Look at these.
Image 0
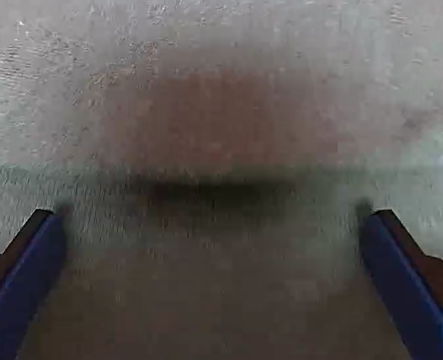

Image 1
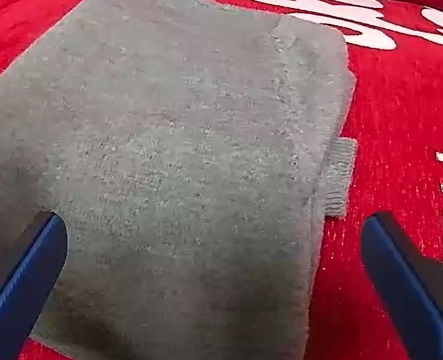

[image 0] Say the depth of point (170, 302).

113mm

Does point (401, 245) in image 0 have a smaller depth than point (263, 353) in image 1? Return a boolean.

True

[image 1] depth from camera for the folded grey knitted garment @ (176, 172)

179mm

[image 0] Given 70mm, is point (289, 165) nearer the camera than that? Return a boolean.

False

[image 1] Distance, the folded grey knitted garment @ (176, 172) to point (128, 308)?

63mm

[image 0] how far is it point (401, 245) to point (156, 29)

120mm

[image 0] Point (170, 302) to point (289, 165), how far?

56mm

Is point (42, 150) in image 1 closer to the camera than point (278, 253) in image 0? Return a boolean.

False

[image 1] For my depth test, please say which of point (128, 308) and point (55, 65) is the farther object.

Point (55, 65)

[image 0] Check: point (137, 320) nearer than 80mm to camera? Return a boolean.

False

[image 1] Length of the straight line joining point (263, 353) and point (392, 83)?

256mm

